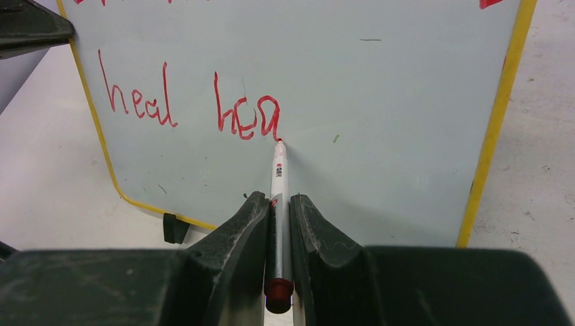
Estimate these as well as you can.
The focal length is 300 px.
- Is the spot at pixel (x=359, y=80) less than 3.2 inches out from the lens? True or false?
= false
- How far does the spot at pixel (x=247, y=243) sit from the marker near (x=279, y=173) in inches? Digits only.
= 3.6
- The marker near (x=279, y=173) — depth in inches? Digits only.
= 6.6
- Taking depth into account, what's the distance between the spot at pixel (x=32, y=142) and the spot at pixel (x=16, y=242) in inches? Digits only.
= 6.6
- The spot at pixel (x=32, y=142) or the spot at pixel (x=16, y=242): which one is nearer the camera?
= spot at pixel (x=16, y=242)
